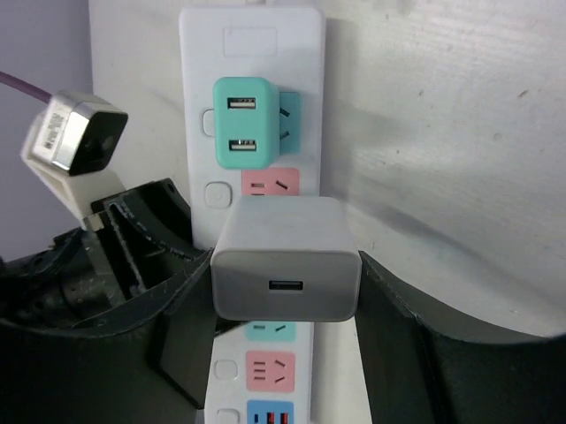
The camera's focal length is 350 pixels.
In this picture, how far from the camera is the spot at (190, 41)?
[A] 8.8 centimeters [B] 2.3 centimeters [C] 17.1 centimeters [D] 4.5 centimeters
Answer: [C]
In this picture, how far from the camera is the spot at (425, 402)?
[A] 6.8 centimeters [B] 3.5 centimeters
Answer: [A]
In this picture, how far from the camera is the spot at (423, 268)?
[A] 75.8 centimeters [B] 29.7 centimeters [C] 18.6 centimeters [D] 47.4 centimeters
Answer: [C]
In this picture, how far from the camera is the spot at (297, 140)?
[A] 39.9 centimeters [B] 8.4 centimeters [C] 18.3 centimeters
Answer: [C]
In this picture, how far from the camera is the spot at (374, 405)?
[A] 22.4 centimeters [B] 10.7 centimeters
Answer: [B]
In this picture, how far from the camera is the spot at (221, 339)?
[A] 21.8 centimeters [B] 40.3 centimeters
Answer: [A]
